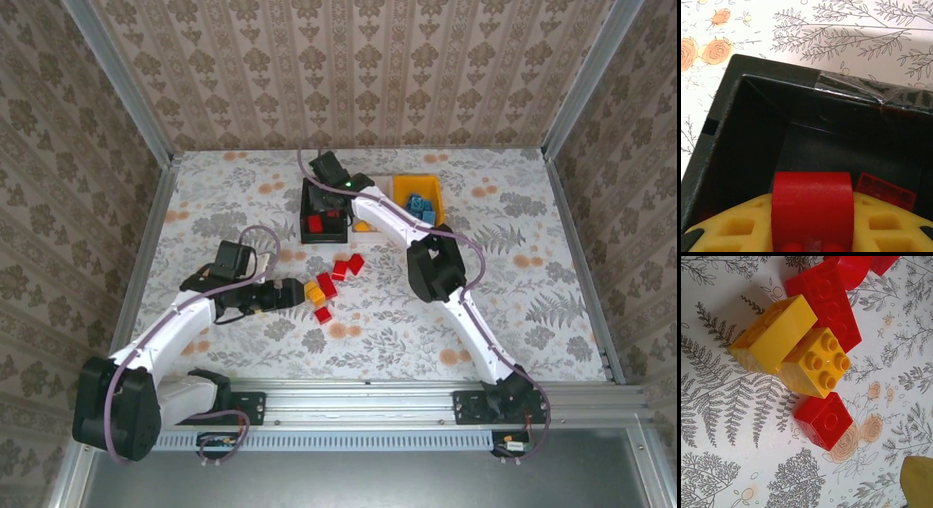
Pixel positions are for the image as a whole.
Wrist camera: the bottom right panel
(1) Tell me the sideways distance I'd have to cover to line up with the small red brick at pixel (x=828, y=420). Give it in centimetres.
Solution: right: 3.6 cm
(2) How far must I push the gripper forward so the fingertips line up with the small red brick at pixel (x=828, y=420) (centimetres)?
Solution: 7.6 cm
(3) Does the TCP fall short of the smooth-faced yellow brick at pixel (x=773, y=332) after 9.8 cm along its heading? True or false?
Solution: false
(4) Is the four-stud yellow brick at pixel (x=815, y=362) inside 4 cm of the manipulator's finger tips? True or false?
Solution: false
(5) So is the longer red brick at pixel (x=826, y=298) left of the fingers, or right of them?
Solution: right
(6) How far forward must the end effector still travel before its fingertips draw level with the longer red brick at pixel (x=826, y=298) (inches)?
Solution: 4.0 in
